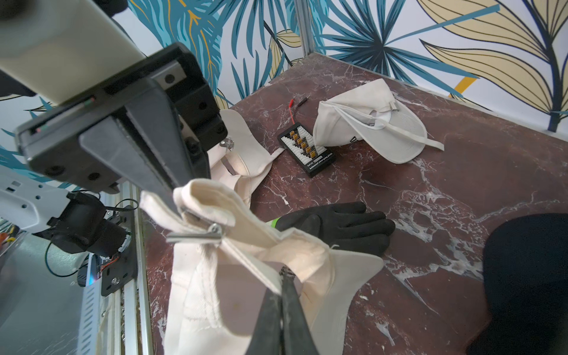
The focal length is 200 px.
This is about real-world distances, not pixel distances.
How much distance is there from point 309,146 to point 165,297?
388mm

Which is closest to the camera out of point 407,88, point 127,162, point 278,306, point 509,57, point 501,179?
point 278,306

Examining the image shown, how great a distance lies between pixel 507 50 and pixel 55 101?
58.3 centimetres

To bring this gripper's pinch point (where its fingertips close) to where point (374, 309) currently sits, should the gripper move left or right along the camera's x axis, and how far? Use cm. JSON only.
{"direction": "right", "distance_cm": 12.7}

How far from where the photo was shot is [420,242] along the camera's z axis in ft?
0.96

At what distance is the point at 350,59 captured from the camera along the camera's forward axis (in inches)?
24.99

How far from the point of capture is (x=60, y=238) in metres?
0.34

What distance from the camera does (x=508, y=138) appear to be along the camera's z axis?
1.118 feet

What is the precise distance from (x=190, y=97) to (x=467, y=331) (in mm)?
368

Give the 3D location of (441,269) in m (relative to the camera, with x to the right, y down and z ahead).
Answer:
(0.219, 0.120, 0.269)

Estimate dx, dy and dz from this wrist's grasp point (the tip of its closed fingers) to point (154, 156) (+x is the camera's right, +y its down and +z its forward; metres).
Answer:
(-0.067, -0.060, 0.011)

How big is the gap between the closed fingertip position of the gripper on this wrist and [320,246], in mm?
39

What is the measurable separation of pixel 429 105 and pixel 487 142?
12.6cm

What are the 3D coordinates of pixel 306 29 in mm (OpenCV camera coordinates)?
(100, -487, 714)

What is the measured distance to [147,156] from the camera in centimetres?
10.2

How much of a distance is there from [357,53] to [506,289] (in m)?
0.60

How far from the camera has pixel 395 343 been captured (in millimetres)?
242

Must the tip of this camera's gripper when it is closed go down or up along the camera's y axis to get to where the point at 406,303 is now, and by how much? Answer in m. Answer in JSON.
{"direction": "down", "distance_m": 0.106}

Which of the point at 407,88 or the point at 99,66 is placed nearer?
the point at 99,66

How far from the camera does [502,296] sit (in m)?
0.23

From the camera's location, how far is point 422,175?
13.72 inches

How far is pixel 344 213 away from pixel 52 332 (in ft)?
1.94

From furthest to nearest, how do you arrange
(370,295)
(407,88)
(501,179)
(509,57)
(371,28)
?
(371,28), (407,88), (509,57), (501,179), (370,295)

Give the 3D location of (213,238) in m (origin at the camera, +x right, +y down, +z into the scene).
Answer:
(-0.030, 0.027, 0.090)

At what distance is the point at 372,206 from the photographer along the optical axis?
0.34m

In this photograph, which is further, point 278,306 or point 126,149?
point 126,149

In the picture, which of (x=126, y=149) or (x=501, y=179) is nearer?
(x=126, y=149)
